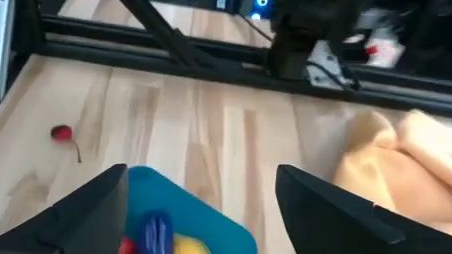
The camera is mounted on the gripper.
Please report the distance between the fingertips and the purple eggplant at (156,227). Roughly 18.7 cm.
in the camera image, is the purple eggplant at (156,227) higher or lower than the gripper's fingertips In the camera image, the purple eggplant at (156,227) appears lower than the gripper's fingertips.
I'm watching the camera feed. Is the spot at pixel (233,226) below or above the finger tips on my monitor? In the photo, the spot at pixel (233,226) is below the finger tips.
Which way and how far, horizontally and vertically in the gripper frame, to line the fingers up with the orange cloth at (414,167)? Move the gripper 25.4 cm to the right and 12.0 cm down.
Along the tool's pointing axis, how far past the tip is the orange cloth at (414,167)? Around 22.8 cm forward.
